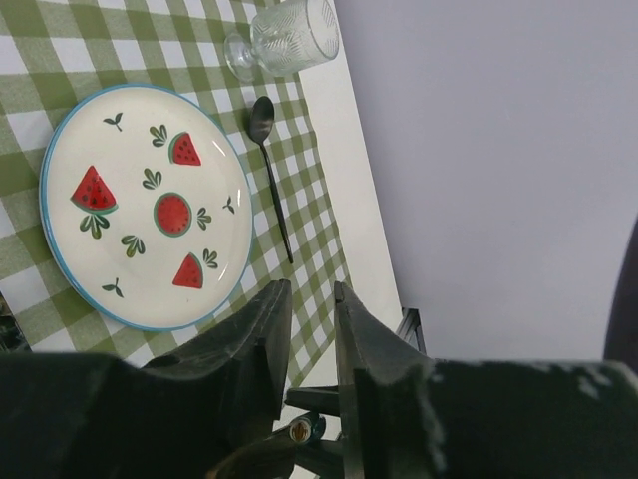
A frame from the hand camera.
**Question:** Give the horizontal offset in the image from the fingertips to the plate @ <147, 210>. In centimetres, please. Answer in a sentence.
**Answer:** Lining my fingers up with the plate @ <147, 210> takes a sideways move of 14.5 centimetres left.

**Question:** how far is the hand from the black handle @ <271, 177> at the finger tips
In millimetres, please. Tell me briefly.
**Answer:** The black handle @ <271, 177> sits 351 millimetres from the gripper's fingertips.

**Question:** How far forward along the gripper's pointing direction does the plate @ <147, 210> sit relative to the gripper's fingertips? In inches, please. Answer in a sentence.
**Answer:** The fingertips would draw level with the plate @ <147, 210> after a forward move of 5.6 inches.

